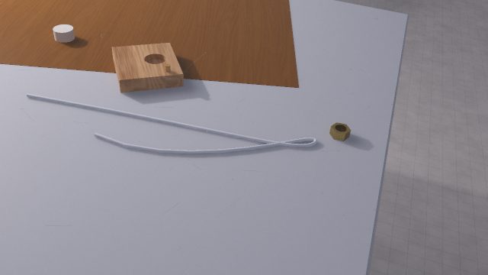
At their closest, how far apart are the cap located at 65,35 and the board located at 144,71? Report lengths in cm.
6.5 centimetres
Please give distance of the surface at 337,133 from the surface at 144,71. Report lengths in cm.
20.2 centimetres
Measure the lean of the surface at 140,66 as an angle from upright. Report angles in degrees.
90°
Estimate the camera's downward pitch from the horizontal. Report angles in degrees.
37°
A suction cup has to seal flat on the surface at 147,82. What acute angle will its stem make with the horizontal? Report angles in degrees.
1°
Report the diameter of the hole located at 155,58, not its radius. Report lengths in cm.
2.3 centimetres
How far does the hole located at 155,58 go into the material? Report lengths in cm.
0.6 centimetres
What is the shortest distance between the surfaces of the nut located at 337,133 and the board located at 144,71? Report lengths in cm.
15.7 centimetres
